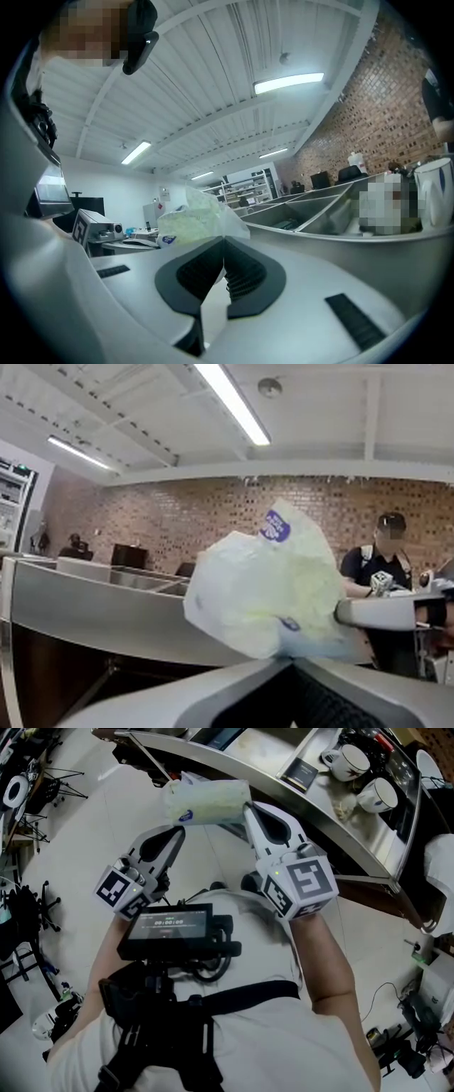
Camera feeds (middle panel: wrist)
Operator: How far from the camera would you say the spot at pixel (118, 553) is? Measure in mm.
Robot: about 3058 mm
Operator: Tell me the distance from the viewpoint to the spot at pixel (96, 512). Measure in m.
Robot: about 4.108 m
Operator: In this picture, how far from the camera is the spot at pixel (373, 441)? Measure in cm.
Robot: about 178.3 cm
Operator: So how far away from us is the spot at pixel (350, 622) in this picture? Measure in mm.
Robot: about 174 mm
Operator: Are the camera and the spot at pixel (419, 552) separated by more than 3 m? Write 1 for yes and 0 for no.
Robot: 0
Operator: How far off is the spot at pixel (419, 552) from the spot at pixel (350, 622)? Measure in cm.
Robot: about 230.7 cm
